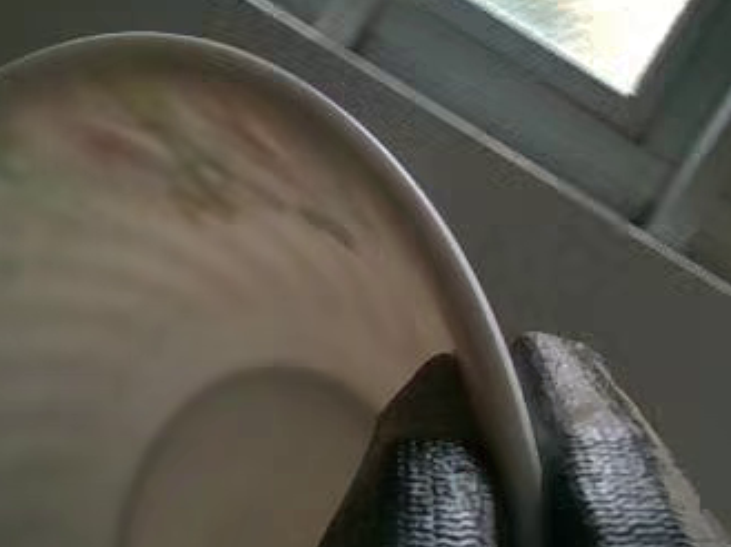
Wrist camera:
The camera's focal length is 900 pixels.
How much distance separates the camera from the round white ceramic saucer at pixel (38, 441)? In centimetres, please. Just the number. 15.7
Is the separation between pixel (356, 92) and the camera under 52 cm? Yes
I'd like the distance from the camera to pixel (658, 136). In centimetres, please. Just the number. 44.8
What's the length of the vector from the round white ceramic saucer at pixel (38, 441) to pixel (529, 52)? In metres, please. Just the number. 0.361
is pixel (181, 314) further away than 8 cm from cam Yes
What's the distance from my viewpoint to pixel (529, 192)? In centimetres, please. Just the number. 38.0
